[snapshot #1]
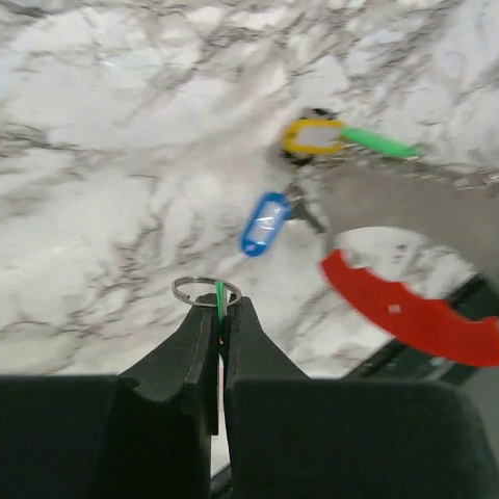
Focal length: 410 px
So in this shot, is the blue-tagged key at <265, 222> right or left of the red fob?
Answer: left
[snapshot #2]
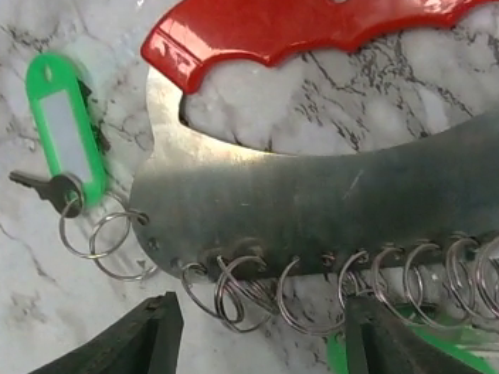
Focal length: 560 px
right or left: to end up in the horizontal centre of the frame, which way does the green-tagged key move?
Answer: right
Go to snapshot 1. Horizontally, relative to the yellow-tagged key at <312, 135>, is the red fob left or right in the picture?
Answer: right
